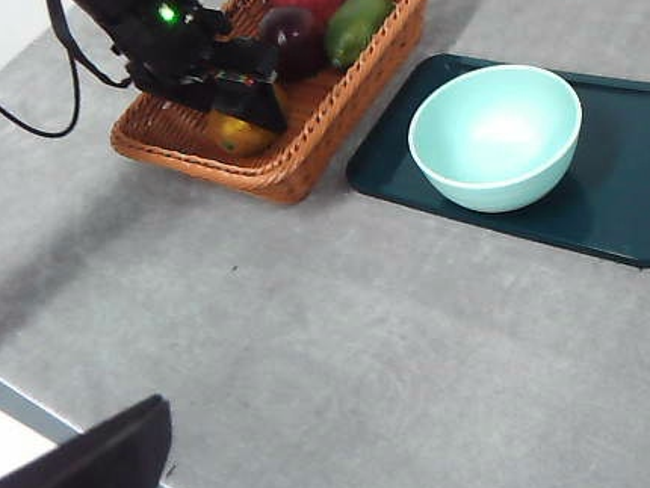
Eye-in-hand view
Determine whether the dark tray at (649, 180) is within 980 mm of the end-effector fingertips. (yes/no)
Yes.
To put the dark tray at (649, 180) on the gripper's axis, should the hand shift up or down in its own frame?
Down.
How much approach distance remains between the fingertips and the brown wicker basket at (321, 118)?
About 414 mm.
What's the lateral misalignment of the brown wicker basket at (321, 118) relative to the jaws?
75 mm to the left.
